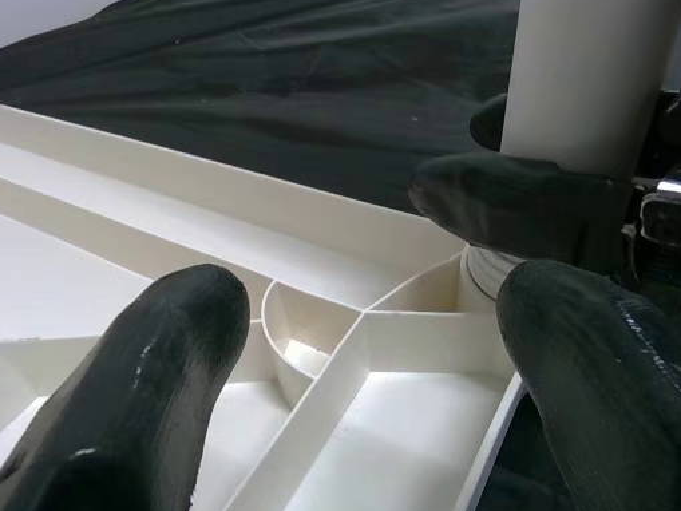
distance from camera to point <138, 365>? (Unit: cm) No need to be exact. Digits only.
6
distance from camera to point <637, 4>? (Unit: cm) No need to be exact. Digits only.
11
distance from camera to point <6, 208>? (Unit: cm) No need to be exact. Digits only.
26
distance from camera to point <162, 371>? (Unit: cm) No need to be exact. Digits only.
6
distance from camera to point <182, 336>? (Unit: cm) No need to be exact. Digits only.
7
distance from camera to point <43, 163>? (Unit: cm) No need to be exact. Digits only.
30
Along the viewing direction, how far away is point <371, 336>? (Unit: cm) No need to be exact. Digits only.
16
